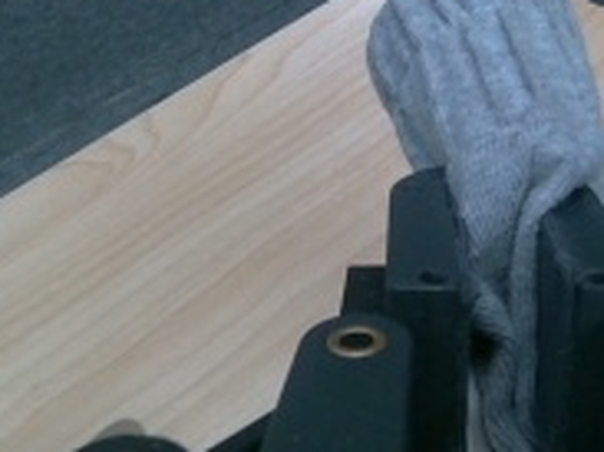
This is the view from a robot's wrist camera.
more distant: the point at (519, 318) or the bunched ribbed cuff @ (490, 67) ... bunched ribbed cuff @ (490, 67)
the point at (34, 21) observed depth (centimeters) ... 125.2
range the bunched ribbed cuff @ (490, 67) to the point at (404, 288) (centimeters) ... 6.1
